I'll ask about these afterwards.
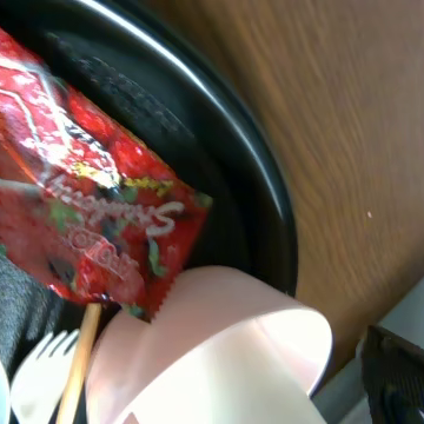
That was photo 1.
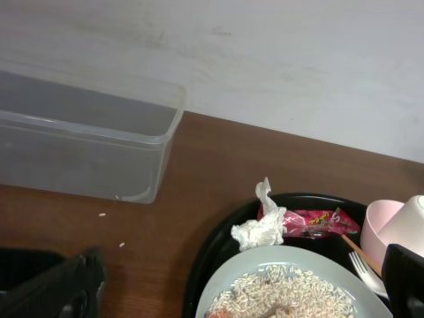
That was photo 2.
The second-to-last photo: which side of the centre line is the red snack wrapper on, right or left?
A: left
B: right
A
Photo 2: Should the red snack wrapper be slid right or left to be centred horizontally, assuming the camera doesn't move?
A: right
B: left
B
